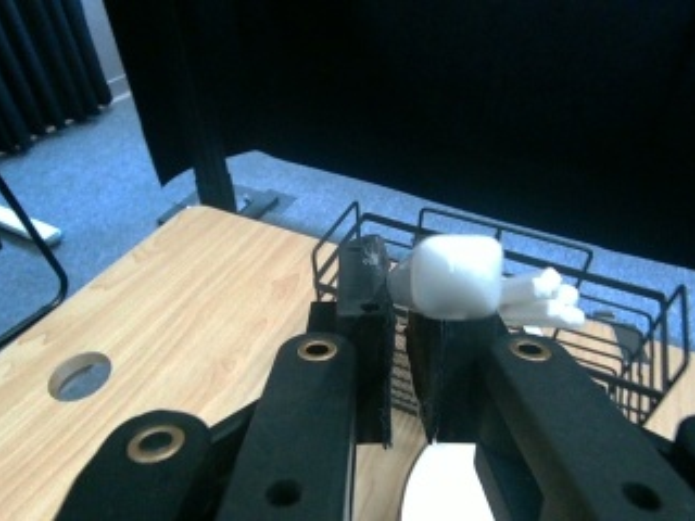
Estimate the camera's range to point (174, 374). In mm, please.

Estimated at 399 millimeters.

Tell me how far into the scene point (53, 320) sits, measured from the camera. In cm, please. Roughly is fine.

45 centimeters or so.

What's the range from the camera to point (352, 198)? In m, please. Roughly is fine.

The camera is 1.71 meters from point (352, 198).

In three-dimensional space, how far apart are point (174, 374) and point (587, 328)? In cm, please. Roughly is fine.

Approximately 37 centimeters.

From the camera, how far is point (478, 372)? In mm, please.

Point (478, 372) sits about 78 millimeters away.

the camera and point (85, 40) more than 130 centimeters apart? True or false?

True.

